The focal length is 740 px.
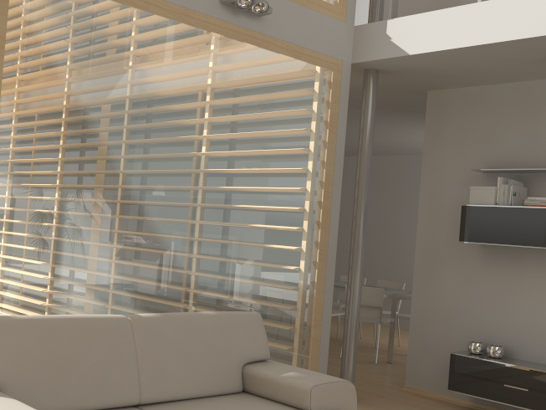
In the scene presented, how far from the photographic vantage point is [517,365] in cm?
547

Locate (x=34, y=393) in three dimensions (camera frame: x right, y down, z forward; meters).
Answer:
(-1.02, 0.81, 3.22)

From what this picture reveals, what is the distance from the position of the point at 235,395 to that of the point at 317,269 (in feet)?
6.28

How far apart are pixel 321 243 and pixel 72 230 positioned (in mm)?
2072

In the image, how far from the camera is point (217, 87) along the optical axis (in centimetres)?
502

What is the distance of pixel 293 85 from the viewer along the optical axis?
18.0 feet

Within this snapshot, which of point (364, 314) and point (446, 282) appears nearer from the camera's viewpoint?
point (446, 282)

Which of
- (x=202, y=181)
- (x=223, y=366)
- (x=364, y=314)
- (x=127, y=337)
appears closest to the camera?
(x=127, y=337)

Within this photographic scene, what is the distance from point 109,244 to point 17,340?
4.28ft

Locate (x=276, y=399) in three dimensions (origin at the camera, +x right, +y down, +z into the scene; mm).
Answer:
(18, 1008, 3830)

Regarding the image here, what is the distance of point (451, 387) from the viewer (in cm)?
587

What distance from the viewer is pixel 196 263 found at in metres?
4.93

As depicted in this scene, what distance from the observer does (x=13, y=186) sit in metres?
4.10

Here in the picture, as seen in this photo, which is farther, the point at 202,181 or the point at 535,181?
the point at 535,181

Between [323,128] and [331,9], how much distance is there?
3.01 feet

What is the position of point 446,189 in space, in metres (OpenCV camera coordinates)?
(1.52, -0.14, 6.43)

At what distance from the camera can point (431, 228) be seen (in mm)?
6506

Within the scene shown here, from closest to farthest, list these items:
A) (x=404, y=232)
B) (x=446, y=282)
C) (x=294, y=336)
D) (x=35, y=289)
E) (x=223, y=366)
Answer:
(x=223, y=366) → (x=35, y=289) → (x=294, y=336) → (x=446, y=282) → (x=404, y=232)

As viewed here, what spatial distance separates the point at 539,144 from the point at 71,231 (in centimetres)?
365

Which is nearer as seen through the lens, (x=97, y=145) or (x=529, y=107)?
(x=97, y=145)

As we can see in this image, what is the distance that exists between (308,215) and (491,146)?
1.73 meters

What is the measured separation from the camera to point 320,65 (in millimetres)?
5667

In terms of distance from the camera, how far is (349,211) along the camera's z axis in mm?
12332
